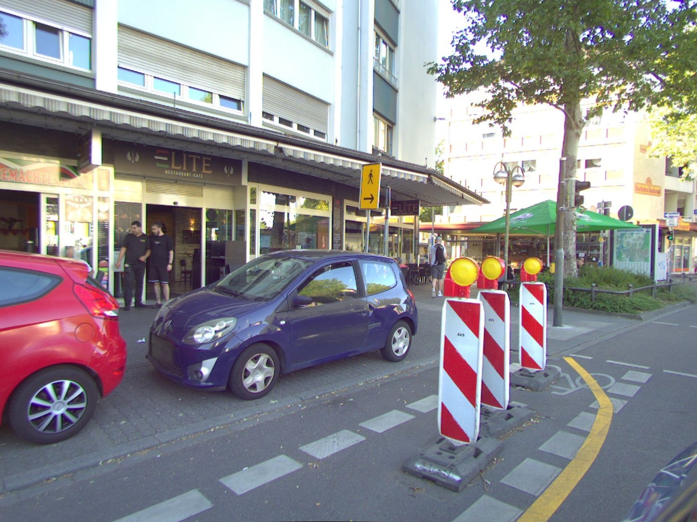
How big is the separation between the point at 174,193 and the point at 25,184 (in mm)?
3157

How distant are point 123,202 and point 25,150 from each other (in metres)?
2.18

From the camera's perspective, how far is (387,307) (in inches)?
227

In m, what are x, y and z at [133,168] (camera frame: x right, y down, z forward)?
(-4.53, -1.89, 8.87)

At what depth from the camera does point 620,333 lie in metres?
8.35

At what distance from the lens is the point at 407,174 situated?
39.2ft

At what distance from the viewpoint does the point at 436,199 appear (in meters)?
20.1

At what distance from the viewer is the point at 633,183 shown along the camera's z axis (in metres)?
29.8

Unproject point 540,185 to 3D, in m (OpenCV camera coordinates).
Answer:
(13.98, -5.29, 32.36)

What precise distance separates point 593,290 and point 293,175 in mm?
8377

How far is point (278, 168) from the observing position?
11.6 m

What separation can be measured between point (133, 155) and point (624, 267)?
13563 mm

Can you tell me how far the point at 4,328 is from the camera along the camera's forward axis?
2.97m

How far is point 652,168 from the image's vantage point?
30.9 metres

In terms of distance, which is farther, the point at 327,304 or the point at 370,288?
the point at 370,288

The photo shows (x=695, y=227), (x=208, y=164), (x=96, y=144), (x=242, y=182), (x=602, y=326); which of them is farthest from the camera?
(x=695, y=227)

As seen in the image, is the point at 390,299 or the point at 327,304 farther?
the point at 390,299

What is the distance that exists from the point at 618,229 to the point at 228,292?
16160mm

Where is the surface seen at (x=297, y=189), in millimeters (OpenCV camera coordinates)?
(-1479, -1976, 12337)

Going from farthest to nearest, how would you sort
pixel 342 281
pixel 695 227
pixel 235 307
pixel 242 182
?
pixel 695 227 → pixel 242 182 → pixel 342 281 → pixel 235 307

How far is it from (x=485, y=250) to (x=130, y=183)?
39024 millimetres

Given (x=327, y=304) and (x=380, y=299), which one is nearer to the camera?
(x=327, y=304)

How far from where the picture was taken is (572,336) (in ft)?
26.2
